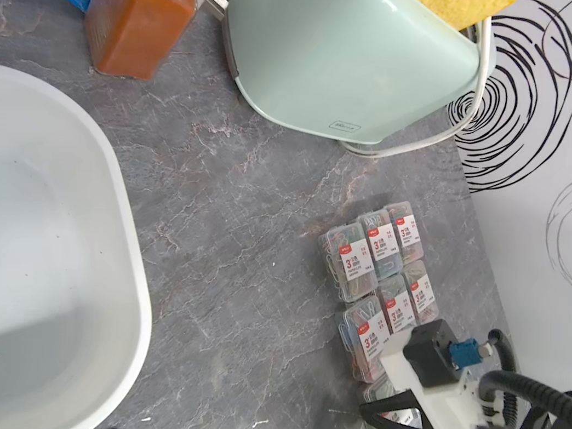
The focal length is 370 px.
Depth-wise, the paper clips @ (383, 244) exceeds the storage box @ (137, 273) by 21.1 centimetres.
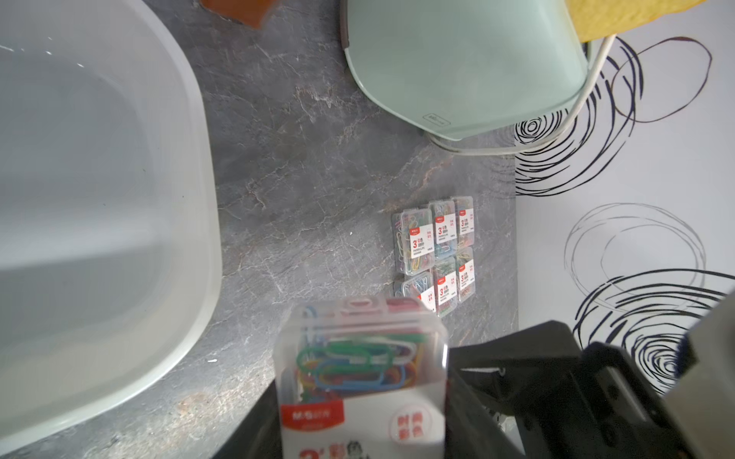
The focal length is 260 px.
Depth-wise, the toaster @ (456, 59) exceeds the spot at pixel (61, 364) by 6.3 centimetres.
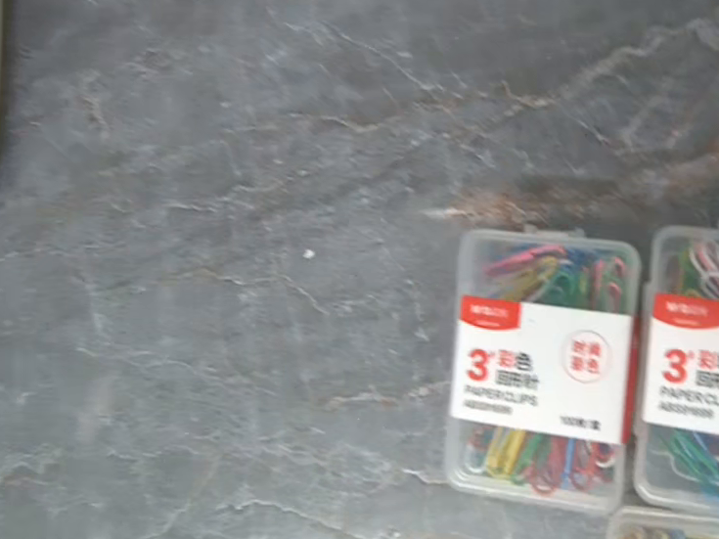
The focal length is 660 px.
Depth-wise, the spot at pixel (336, 290) exceeds the spot at pixel (574, 479) by 5.8 centimetres.
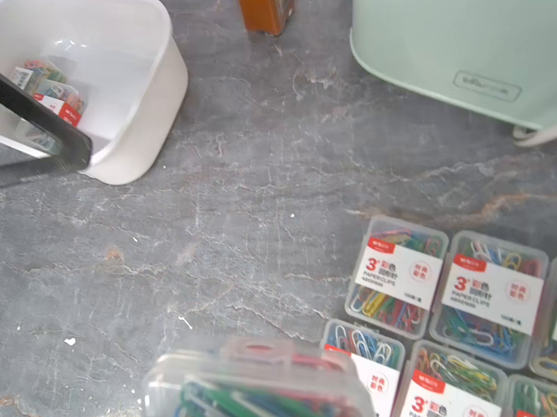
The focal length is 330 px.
Depth-wise, the spot at pixel (200, 61) exceeds the spot at pixel (455, 331) by 14.2 centimetres.
